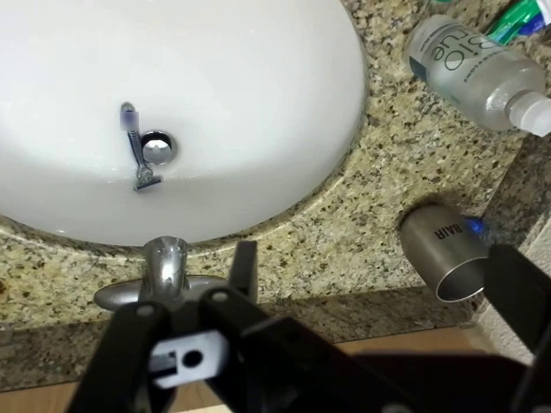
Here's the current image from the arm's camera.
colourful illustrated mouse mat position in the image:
not in the image
